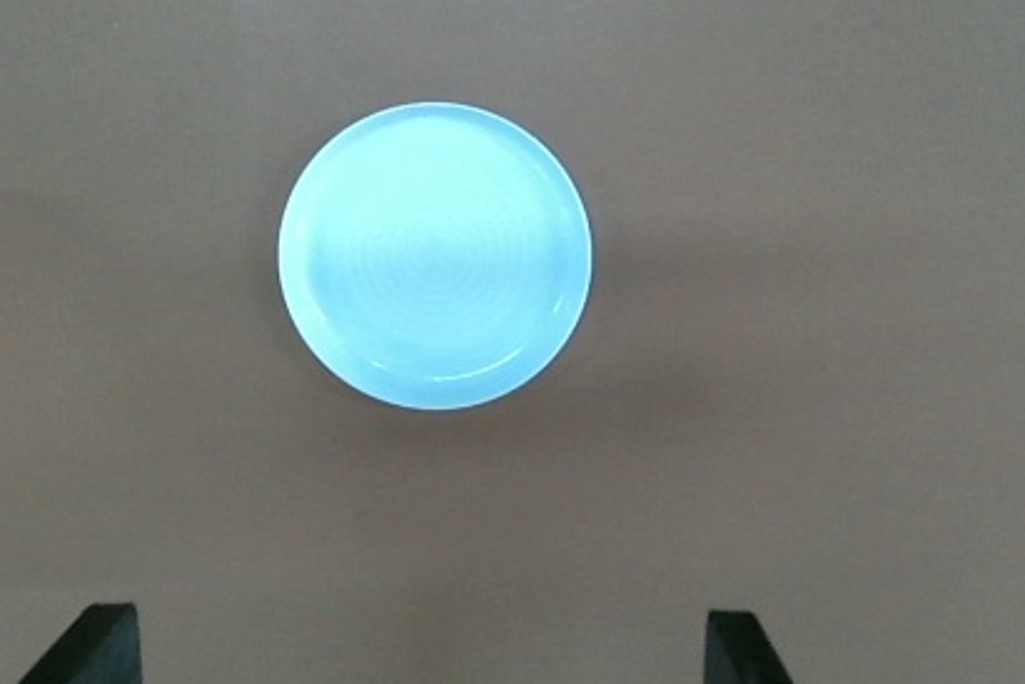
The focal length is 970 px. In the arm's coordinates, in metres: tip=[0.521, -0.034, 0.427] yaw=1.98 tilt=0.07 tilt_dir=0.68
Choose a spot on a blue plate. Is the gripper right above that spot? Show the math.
Blue plate: at (437, 260)
Going straight down, the gripper lands at: (456, 250)
Error right in the picture ~ -0.012 m
Error up in the picture ~ -0.007 m
Picture right, in the arm's axes = (cos(yaw), sin(yaw)) = (cos(1.98), sin(1.98)) = (-0.398, 0.917)
Picture up, in the arm's axes = (-sin(yaw), cos(yaw)) = (-0.917, -0.398)
Move = error right * picture right + error up * picture up = -0.012 * (-0.398, 0.917) + (-0.007) * (-0.917, -0.398) = (0.011, -0.008) m
Goal = tip + move = (0.521, -0.034) + (0.011, -0.008) = (0.532, -0.042) m
Distance to move = sqrt(0.011**2 + (-0.008)**2) = 0.014 m
Lined up (within 0.02 m)? 0.014 < 0.02, so yes
